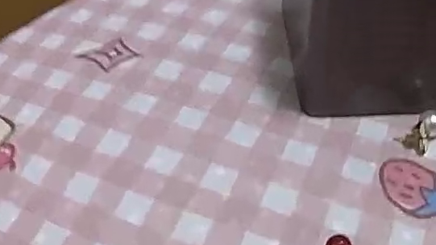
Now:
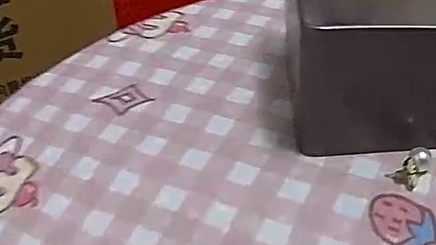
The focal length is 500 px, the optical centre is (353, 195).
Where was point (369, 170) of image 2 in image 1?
[377, 133]
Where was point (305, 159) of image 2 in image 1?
[309, 120]
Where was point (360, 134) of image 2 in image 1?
[366, 95]
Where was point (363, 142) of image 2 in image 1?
[369, 103]
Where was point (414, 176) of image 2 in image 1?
[425, 140]
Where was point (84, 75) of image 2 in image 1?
[65, 30]
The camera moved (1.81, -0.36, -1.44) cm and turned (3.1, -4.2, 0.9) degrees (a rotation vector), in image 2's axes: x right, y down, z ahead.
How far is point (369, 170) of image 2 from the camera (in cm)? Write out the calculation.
In image 1: (377, 133)
Lens distortion: small
With the camera's turn undone = (377, 133) rotated by (-3.1, 4.2, -0.9) degrees = (413, 159)
Disparity in x = 413 - 369 = 44 px
Pixels from centre = 413 - 353 = 60 px
Depth = (focal length · move right - pixels from centre · move ahead) / disparity = (500 · 1.81 - 60 · (-1.44)) / 44 = (905 - (-86.4)) / 44 = 991.4 / 44 = 22.5 cm
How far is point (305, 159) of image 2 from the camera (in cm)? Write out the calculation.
In image 1: (309, 120)
Lens distortion: small
With the camera's turn undone = (309, 120) rotated by (-3.1, 4.2, -0.9) degrees = (345, 148)
Disparity in x = 345 - 305 = 40 px
Pixels from centre = 345 - 353 = -8 px
Depth = (focal length · move right - pixels from centre · move ahead) / disparity = (500 · 1.81 - (-8) · (-1.44)) / 40 = (905 - 11.52) / 40 = 893.48 / 40 = 22.3 cm
